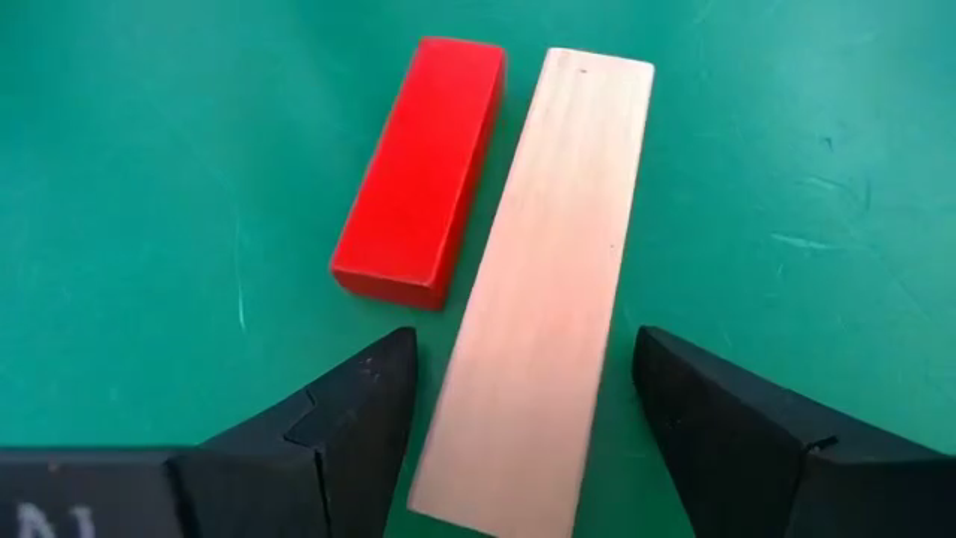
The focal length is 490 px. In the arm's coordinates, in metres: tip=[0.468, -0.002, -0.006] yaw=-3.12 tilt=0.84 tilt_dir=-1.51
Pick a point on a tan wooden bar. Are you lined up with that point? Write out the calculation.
Tan wooden bar: pixel (545, 268)
Going straight down, the gripper lands at: (526, 358)
Offset right in the image: about 0.003 m
Offset up in the image: about 0.009 m
Image right, in the arm's axes = (cos(yaw), sin(yaw)) = (cos(-3.12), sin(-3.12)) = (-1.000, -0.022)
Image up, in the arm's axes = (-sin(yaw), cos(yaw)) = (0.022, -1.000)
Move = offset right * image right + offset up * image up = 0.003 * (-1.000, -0.022) + 0.009 * (0.022, -1.000) = (-0.003, -0.009) m
Target = tip + move = (0.468, -0.002) + (-0.003, -0.009) = (0.465, -0.011) m
Length of the move = sqrt((-0.003)^2 + (-0.009)^2) = 0.009 m
Lined up (within 0.02 m)? 0.009 < 0.02, so yes
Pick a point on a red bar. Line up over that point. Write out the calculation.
Red bar: pixel (418, 165)
Going straight down, the gripper lands at: (526, 358)
Offset right in the image: about -0.023 m
Offset up in the image: about 0.038 m
Image right, in the arm's axes = (cos(yaw), sin(yaw)) = (cos(-3.12), sin(-3.12)) = (-1.000, -0.022)
Image up, in the arm's axes = (-sin(yaw), cos(yaw)) = (0.022, -1.000)
Move = offset right * image right + offset up * image up = -0.023 * (-1.000, -0.022) + 0.038 * (0.022, -1.000) = (0.024, -0.037) m
Target = tip + move = (0.468, -0.002) + (0.024, -0.037) = (0.492, -0.039) m
Length of the move = sqrt(0.024^2 + (-0.037)^2) = 0.044 m
Lined up to begin with (within 0.02 m)? 0.044 >= 0.02, so no
